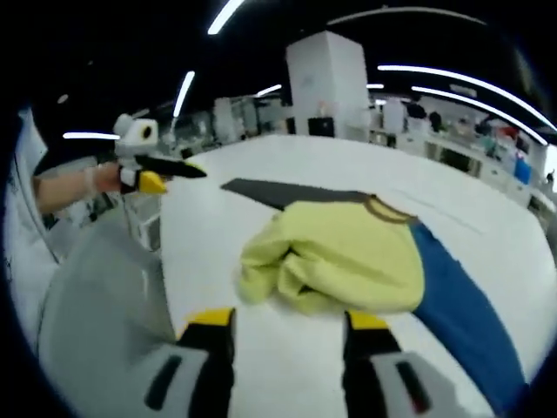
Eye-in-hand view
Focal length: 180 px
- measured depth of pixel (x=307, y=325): 0.19 meters
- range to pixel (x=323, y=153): 0.83 meters
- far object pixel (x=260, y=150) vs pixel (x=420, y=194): Pixel (x=260, y=150)
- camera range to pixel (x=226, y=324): 0.09 meters
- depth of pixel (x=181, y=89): 3.14 meters
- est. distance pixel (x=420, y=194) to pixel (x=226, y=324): 0.55 meters
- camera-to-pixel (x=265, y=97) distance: 4.70 meters
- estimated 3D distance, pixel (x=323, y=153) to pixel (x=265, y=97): 5.44 meters
